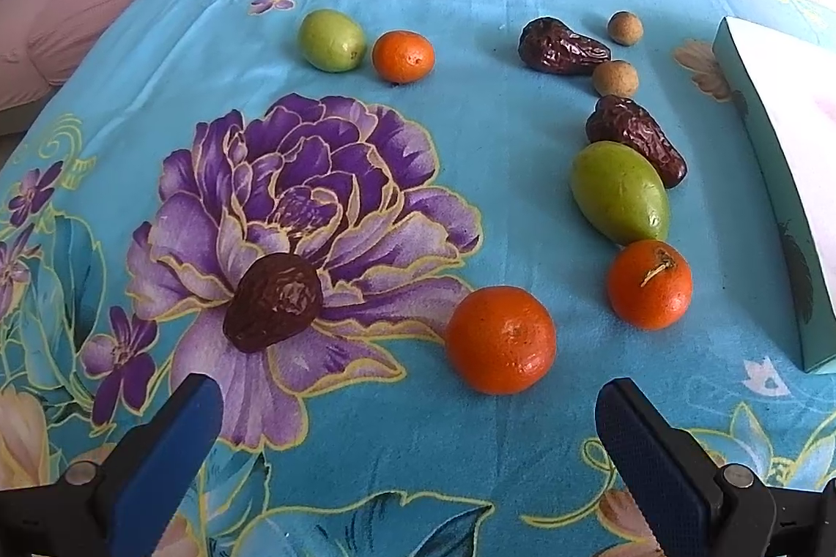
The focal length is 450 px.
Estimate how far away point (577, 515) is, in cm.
12.6
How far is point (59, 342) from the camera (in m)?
0.179
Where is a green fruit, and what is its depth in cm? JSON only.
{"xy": [615, 184], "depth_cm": 16.6}
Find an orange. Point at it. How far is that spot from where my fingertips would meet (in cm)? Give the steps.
Where the fingertips would meet: pixel (405, 364), depth ≈ 13.1 cm
Orange: pixel (501, 337), depth ≈ 14.1 cm
Ahead = object depth - fingertip depth = 14.1 - 13.1 = 1.0 cm
Right of the fingertips ≈ 3.1 cm
Down from the fingertips ≈ -0.6 cm
Distance = √(ahead² + right² + down²) = √(1.0² + 3.1² + (-0.6)²) = 3.3 cm
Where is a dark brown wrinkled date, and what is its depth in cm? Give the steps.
Pixel: (278, 300)
Edges: (252, 264), (287, 338)
Size in the image = √((287 - 252)² + (338 - 264)²) = 82 px
Actual size ≈ 3.1 cm
Depth = focal length · actual size / size in the image = 450 · 3.1 / 82 = 17.0 cm
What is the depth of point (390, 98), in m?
0.240
